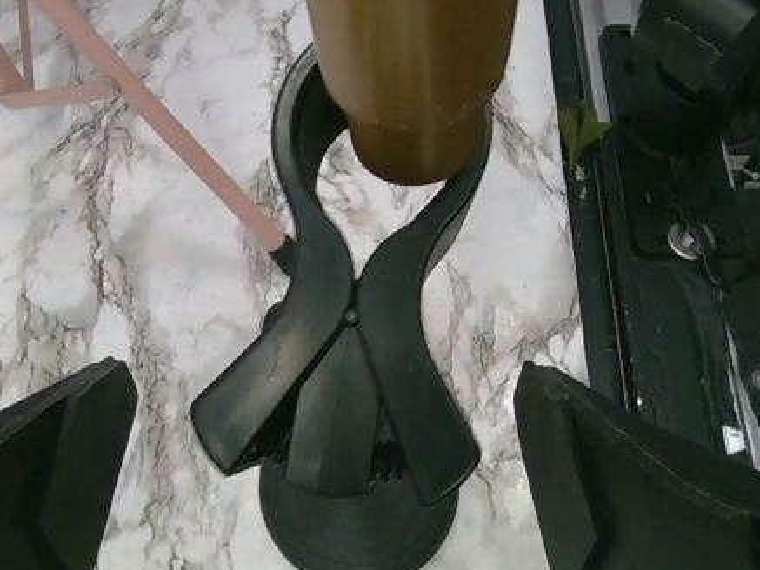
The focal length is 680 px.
1. How far do I shift left or right to line up with the pole clip at [357, 306]?
0.3 in to the right
2. Depth estimate for the pole clip at [357, 306], please.
[A] 5.0 in
[B] 8.8 in
[A]
